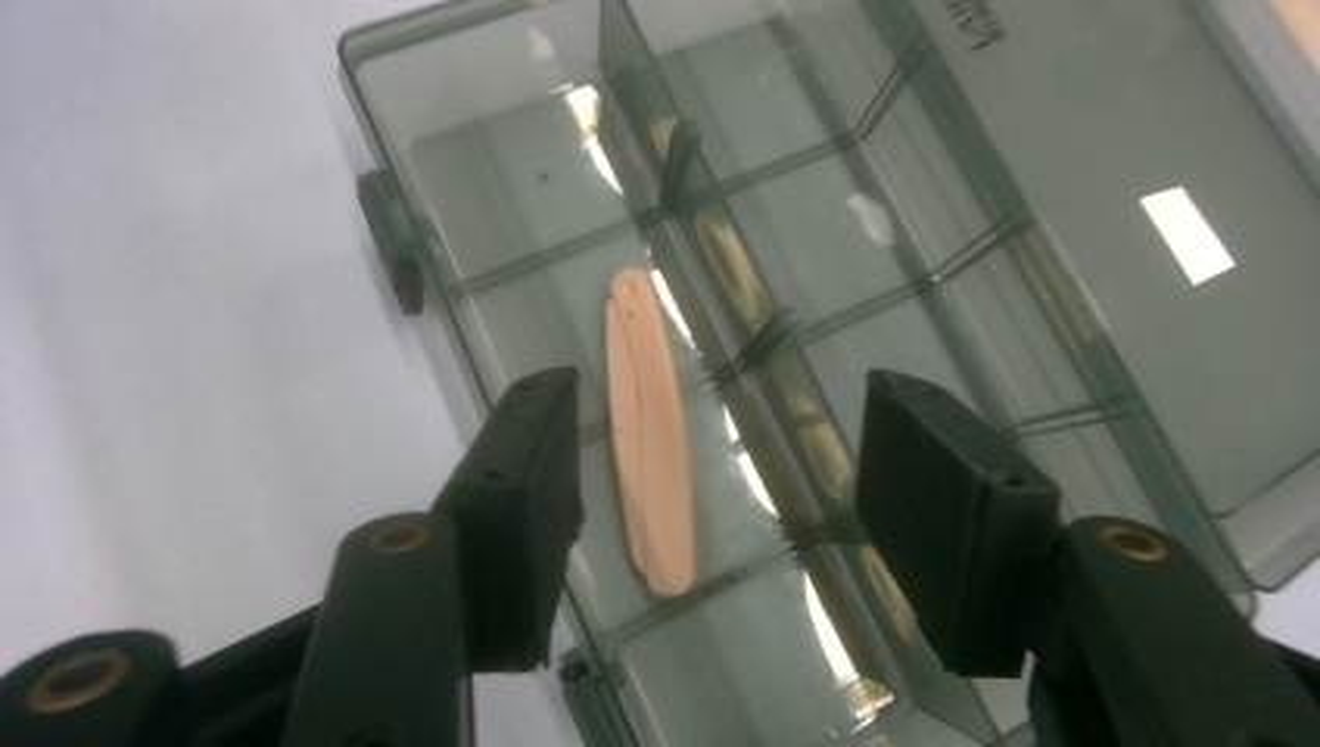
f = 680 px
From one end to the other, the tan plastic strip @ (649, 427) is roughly 81 mm.
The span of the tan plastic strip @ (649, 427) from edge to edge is 18 mm.
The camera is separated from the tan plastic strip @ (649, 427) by 166 mm.
